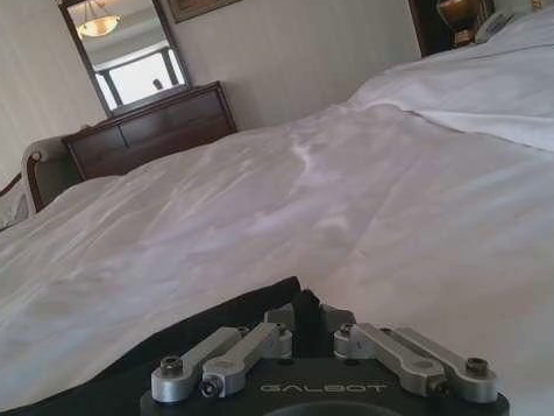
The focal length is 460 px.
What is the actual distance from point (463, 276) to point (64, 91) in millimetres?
3777

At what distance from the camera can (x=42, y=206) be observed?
3014mm

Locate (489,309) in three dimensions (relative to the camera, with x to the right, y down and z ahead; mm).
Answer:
(128, 61, 272)

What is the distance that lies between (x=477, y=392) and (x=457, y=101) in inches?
26.34

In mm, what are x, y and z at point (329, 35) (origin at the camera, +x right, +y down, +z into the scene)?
(410, -1331, 3533)

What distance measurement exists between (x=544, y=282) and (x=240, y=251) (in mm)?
310

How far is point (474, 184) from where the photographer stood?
439mm

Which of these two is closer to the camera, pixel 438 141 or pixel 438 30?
pixel 438 141

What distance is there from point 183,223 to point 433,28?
3326 millimetres

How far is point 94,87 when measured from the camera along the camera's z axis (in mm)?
3483

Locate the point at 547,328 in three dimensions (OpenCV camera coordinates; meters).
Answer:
(0.146, 0.065, 0.240)

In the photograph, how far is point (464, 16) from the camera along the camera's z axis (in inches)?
91.32

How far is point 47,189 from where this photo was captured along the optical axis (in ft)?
10.106

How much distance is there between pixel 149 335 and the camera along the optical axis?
394mm

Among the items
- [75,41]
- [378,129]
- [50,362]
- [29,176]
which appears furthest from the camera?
[75,41]

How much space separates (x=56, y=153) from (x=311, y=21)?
6.826ft

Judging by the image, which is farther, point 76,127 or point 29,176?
point 76,127

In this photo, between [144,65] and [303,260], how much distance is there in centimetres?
341.6

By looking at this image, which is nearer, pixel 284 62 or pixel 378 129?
pixel 378 129

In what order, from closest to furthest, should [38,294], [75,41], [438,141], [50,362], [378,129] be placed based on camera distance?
[50,362], [38,294], [438,141], [378,129], [75,41]

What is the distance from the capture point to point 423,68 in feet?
3.835

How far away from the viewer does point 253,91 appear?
361.2cm

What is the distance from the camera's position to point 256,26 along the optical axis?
349.3 centimetres
